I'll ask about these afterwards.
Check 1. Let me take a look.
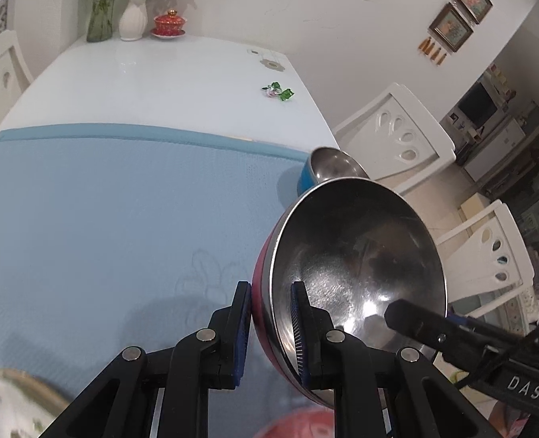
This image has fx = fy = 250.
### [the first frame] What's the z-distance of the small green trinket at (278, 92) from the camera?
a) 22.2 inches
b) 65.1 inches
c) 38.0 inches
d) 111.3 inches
a)

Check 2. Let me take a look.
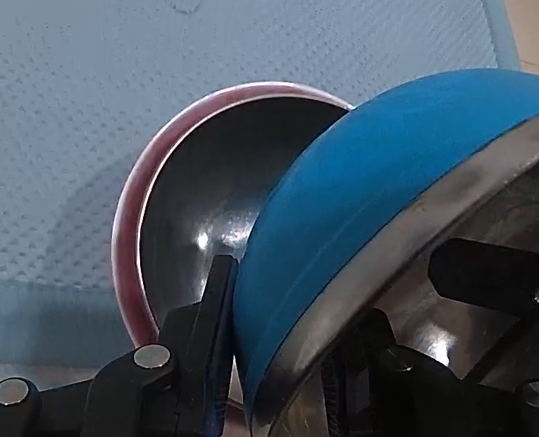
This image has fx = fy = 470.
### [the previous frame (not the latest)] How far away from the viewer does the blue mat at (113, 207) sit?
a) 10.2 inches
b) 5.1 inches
a)

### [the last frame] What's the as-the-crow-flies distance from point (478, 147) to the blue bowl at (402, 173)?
0.5 inches

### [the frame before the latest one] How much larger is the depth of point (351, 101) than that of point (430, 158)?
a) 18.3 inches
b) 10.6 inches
a)

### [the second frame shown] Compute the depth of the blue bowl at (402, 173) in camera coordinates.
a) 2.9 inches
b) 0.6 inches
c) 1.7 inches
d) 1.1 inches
a)

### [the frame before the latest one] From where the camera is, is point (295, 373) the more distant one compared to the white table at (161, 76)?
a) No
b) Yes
a)

